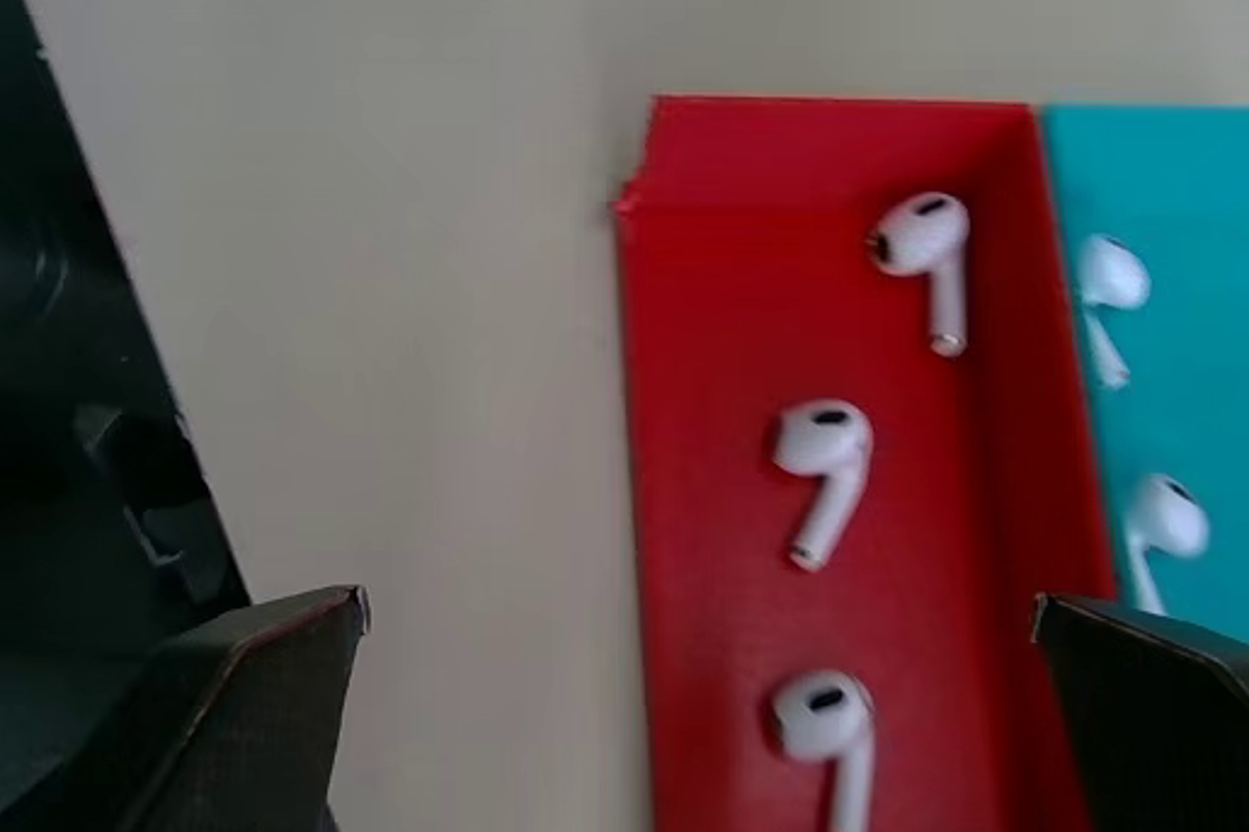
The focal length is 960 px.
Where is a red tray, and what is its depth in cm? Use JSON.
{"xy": [966, 488], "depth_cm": 24.2}
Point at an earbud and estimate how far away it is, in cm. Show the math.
Location: (922, 236)
Edge pixels: (887, 271), (964, 275)
Apparent span = sqrt((964 - 887)^2 + (275 - 271)^2) = 77 px
Physical span: about 2.1 cm
Depth = focal length * physical span / apparent span = 960 * 2.1 / 77 = 26.2 cm
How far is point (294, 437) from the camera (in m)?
0.224
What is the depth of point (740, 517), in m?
0.230
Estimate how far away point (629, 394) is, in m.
0.235
